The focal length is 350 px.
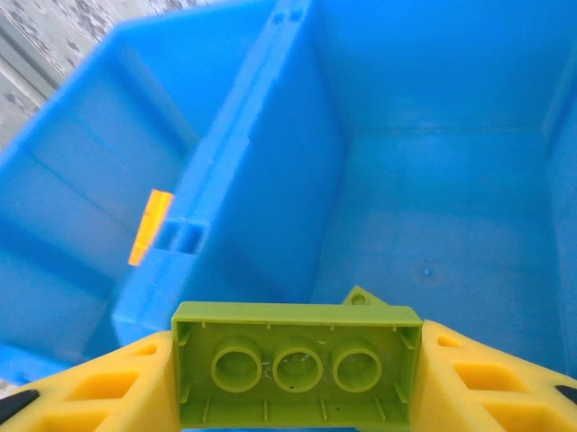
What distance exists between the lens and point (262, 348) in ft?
0.29

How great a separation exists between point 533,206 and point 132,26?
28.5 centimetres

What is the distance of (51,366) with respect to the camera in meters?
0.18

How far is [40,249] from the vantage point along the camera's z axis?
0.704 feet

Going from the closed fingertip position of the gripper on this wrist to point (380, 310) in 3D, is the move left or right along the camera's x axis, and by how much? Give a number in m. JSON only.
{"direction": "right", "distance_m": 0.022}

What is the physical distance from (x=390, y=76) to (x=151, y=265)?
0.603 feet

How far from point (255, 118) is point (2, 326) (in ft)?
0.62

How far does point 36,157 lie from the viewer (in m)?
0.21

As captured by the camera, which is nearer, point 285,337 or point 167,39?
point 285,337

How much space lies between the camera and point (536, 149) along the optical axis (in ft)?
0.70

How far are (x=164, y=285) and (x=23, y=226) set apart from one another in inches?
5.98

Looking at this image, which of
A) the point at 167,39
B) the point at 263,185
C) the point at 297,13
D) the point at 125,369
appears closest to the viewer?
the point at 125,369

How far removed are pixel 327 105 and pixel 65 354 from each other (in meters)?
0.23

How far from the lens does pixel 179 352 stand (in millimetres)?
86

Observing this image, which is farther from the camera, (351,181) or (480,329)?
(351,181)

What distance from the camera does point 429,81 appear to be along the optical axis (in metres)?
0.21

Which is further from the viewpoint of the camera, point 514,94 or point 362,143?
point 362,143

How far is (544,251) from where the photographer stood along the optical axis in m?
0.18

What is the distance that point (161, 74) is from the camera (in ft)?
0.90

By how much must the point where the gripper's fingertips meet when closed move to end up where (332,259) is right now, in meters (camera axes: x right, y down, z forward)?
(0.025, -0.008, 0.126)

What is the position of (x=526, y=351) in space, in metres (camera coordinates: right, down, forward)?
(0.110, 0.063, 0.162)

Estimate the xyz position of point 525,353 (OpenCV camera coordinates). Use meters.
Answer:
(0.109, 0.064, 0.162)

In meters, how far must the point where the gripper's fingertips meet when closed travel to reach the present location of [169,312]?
0.04

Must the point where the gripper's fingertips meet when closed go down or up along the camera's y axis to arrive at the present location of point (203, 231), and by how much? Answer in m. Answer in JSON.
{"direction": "up", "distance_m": 0.030}

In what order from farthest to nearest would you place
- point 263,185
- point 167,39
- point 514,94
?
point 167,39 → point 514,94 → point 263,185

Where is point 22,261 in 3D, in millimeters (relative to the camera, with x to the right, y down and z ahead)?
(-158, 27, 206)

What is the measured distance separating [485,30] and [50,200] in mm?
269
